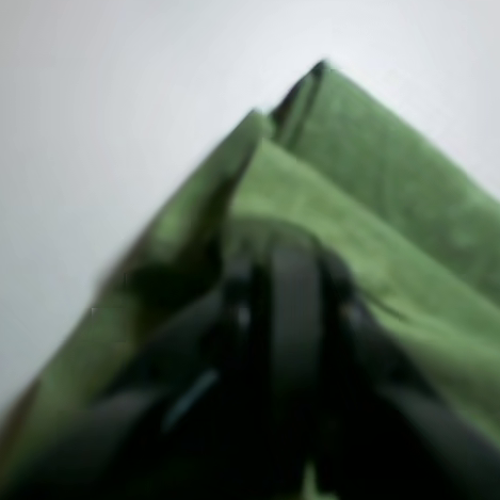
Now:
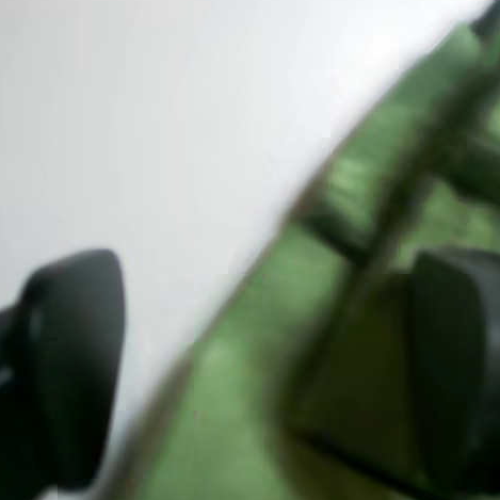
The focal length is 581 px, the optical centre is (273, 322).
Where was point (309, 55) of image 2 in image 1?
[134, 108]
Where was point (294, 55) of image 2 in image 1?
[120, 107]
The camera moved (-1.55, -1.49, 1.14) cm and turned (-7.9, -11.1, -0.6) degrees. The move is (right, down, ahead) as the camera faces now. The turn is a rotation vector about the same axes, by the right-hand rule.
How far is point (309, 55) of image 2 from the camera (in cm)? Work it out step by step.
In image 1: (134, 108)
Lens distortion: small
Corrected for the turn = (134, 108) rotated by (7.9, 11.1, 0.6) degrees = (247, 18)
Shift in x = 247 - 309 = -62 px
Pixels from centre = 247 - 273 = -26 px
Depth = (focal length · move right - pixels from centre · move ahead) / shift = (581 · (-1.55) - (-26) · 1.14) / (-62) = (-900.55 - (-29.64)) / (-62) = -870.91 / (-62) = 14.0 cm
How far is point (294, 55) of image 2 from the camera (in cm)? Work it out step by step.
In image 1: (120, 107)
Lens distortion: small
Corrected for the turn = (120, 107) rotated by (7.9, 11.1, 0.6) degrees = (233, 18)
Shift in x = 233 - 294 = -61 px
Pixels from centre = 233 - 273 = -40 px
Depth = (focal length · move right - pixels from centre · move ahead) / shift = (581 · (-1.55) - (-40) · 1.14) / (-61) = (-900.55 - (-45.6)) / (-61) = -854.95 / (-61) = 14.0 cm
